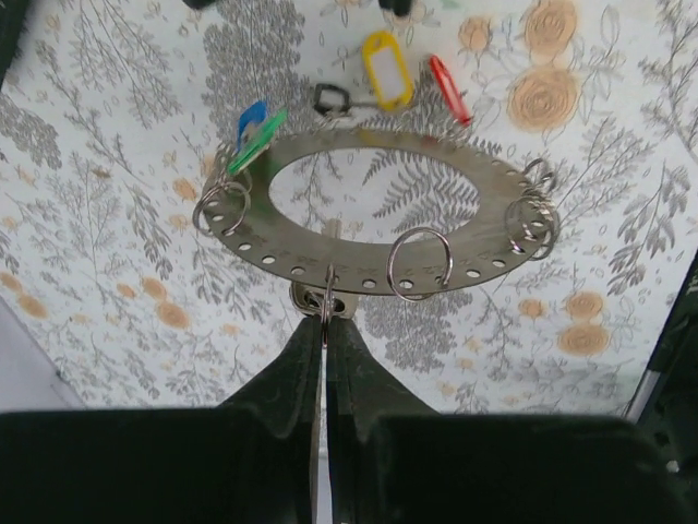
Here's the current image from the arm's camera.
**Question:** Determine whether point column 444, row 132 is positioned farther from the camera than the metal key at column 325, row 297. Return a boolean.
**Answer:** true

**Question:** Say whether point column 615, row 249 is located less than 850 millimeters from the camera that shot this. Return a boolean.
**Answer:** true

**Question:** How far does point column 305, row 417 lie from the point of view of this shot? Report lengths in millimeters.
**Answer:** 70 millimeters

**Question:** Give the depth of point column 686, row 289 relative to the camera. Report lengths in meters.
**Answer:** 0.347 meters

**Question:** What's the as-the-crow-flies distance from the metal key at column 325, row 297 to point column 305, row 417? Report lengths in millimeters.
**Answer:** 70 millimeters

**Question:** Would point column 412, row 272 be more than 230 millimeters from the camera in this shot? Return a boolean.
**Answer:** false

